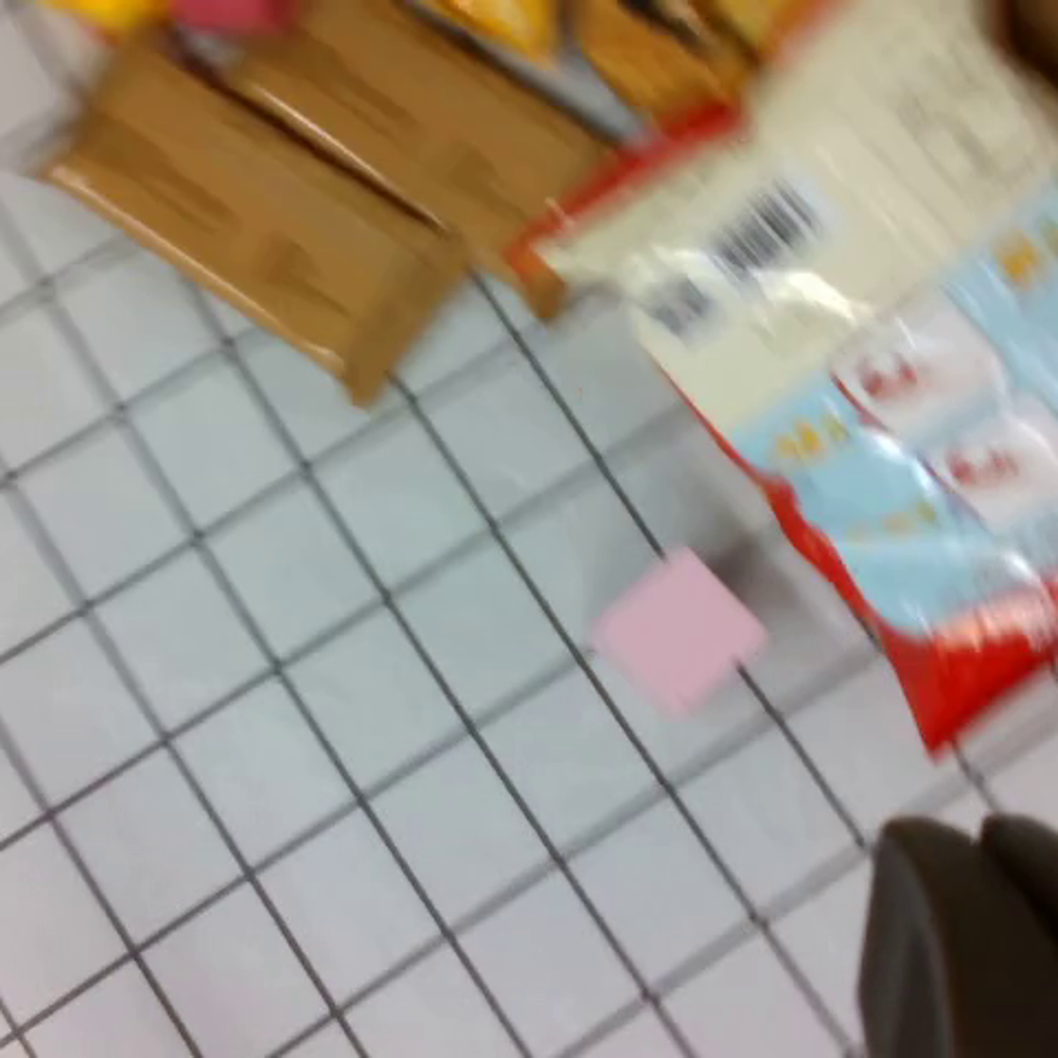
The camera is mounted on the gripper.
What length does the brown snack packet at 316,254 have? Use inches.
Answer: 4.9 inches.
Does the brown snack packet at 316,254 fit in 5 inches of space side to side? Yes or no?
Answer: Yes.
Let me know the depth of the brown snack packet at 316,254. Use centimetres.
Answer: 41.0 centimetres, roughly.
